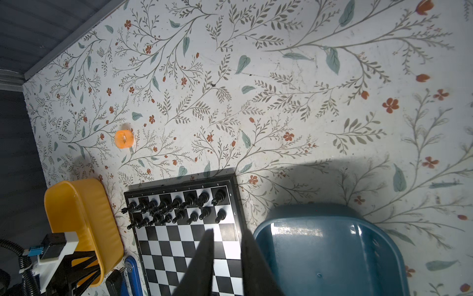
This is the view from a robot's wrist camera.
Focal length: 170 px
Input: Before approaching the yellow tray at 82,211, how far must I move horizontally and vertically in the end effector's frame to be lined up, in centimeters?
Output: left by 32.6 centimeters and down by 20.7 centimeters
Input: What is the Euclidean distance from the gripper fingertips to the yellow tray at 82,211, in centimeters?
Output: 44.1 centimeters
